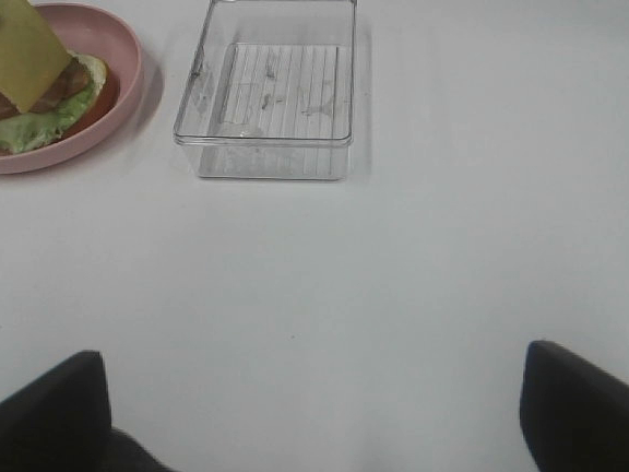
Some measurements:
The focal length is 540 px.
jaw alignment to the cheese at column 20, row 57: left by 21.6 cm; up by 5.3 cm
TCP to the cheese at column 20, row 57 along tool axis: 35.0 cm
